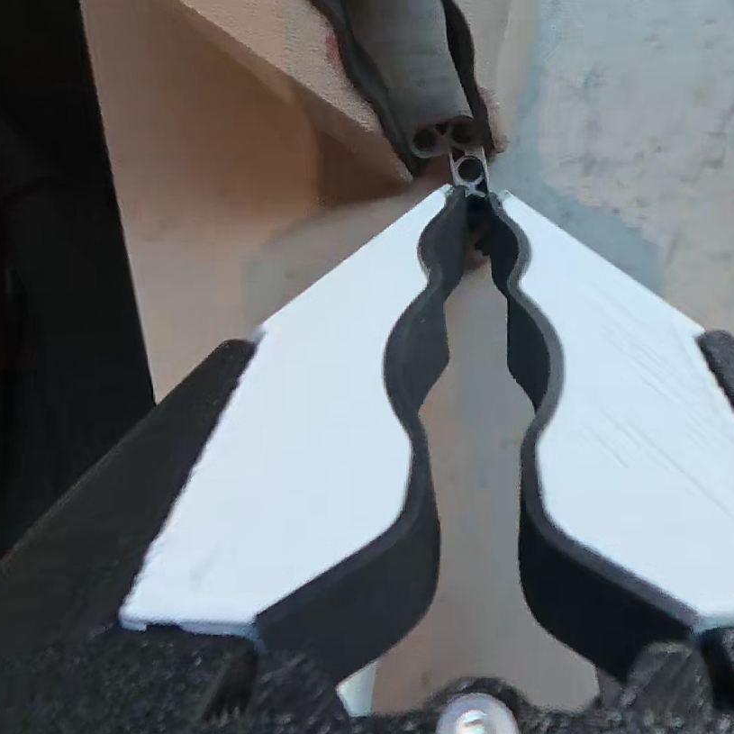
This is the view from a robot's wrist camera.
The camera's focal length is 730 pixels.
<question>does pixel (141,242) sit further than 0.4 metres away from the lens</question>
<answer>no</answer>
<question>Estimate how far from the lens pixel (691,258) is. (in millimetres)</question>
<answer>151 millimetres</answer>
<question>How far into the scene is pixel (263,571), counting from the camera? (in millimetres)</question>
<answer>73 millimetres</answer>
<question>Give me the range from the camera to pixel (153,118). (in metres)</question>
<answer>0.165 metres</answer>
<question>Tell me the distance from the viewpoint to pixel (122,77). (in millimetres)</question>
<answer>164 millimetres</answer>
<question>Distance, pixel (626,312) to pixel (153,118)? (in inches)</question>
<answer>4.6 inches</answer>
